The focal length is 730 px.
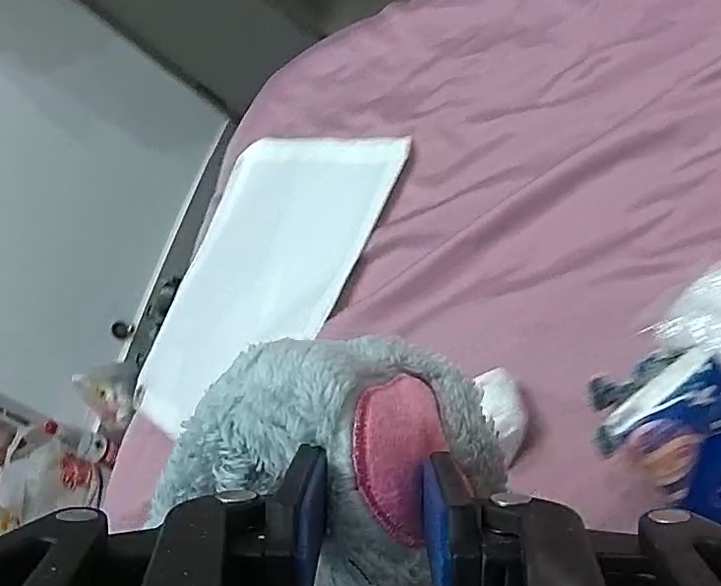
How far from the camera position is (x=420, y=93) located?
595 mm

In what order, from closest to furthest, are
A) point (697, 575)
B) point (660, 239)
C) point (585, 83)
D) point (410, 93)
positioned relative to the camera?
point (697, 575) → point (660, 239) → point (585, 83) → point (410, 93)

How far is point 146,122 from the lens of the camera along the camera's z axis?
5.633 feet

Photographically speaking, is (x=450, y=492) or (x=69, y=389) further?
(x=69, y=389)

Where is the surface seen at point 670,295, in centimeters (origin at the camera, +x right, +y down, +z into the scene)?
(15.6, 0.1, 34.8)

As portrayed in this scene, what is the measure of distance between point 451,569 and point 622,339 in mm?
287

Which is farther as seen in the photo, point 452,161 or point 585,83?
point 452,161

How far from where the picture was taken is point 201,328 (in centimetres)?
66.6

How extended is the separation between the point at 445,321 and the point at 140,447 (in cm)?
35.0

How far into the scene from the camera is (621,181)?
405 millimetres

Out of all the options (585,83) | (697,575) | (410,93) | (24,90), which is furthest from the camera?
(24,90)

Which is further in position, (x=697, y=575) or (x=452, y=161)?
(x=452, y=161)

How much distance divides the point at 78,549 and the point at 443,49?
584mm

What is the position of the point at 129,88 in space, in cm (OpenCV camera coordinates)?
(-56.5, -49.7, 168.6)

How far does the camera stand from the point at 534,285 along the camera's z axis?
16.32 inches

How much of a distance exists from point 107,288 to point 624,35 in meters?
1.399

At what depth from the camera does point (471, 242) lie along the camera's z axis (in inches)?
18.25

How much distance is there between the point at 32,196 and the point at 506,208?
1341mm

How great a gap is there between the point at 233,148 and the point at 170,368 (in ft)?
0.893

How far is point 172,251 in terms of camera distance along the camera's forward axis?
5.668ft

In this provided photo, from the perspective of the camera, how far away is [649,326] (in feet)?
1.141

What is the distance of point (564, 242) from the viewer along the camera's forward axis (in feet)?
1.357

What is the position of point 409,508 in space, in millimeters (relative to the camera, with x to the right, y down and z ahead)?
(9, 39, 128)
